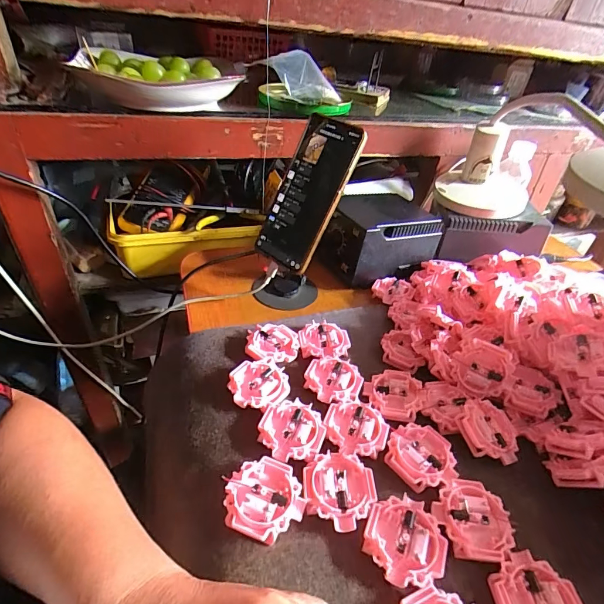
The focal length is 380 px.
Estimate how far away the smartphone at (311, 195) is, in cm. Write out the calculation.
Opposite edges: (342, 120), (278, 265)
True span parallel to the image plane ≈ 17.5 cm
Apparent span = √((342 - 278)² + (265 - 120)²) = 158 px
Depth = focal length · true span / apparent span = 380 · 17.5 / 158 = 42.1 cm
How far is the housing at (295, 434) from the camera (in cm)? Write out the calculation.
Opposite edges: (258, 430), (325, 430)
True span parallel to the image plane ≈ 5.6 cm
Apparent span = 325 - 258 = 67 px
Depth = focal length · true span / apparent span = 380 · 5.6 / 67 = 31.8 cm
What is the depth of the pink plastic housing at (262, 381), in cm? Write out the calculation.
Opposite edges: (227, 384), (289, 384)
True span parallel to the image plane ≈ 5.7 cm
Apparent span = 289 - 227 = 62 px
Depth = focal length · true span / apparent span = 380 · 5.7 / 62 = 34.9 cm
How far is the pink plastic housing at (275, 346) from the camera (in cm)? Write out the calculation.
Opposite edges: (245, 345), (299, 345)
True span parallel to the image plane ≈ 5.6 cm
Apparent span = 299 - 245 = 54 px
Depth = focal length · true span / apparent span = 380 · 5.6 / 54 = 39.4 cm
